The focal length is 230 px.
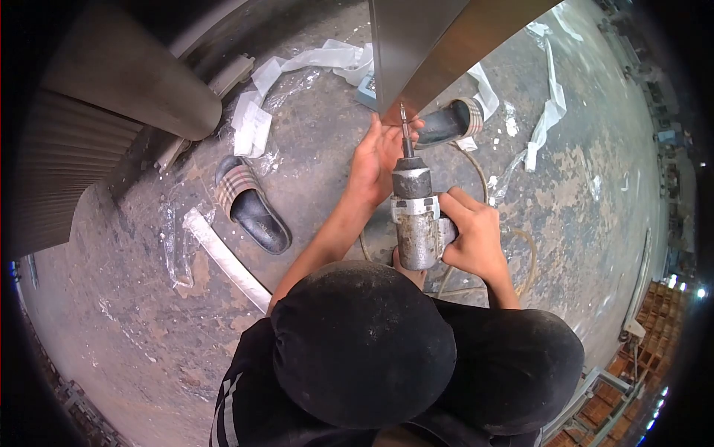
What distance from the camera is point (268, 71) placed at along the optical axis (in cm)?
41.6

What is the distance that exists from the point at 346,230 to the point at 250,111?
1.165ft

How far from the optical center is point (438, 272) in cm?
59.5

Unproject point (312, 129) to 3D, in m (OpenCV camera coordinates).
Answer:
(-0.119, -0.228, 0.501)

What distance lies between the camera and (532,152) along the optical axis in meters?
0.57

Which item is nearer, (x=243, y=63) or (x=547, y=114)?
(x=243, y=63)

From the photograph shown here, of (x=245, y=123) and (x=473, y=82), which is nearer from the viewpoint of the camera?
(x=245, y=123)

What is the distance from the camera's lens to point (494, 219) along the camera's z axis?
25.6cm

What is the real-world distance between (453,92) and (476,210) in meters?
0.47

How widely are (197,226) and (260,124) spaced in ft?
0.98

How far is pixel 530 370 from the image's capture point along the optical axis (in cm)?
11.5

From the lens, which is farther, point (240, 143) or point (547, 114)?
point (547, 114)

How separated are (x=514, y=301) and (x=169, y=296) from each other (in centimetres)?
84.7

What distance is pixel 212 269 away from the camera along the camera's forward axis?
1.661ft

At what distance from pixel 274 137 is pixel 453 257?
46.3 centimetres

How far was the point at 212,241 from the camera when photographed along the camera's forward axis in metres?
0.48

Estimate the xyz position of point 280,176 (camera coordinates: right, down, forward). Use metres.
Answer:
(-0.192, -0.116, 0.505)

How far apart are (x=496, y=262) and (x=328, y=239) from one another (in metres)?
0.23

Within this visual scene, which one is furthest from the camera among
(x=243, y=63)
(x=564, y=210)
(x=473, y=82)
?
(x=564, y=210)

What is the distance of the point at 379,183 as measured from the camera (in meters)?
0.31

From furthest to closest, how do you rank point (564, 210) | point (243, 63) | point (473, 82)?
1. point (564, 210)
2. point (473, 82)
3. point (243, 63)

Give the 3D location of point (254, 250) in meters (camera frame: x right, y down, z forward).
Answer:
(-0.266, 0.060, 0.519)

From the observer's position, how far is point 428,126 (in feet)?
1.65
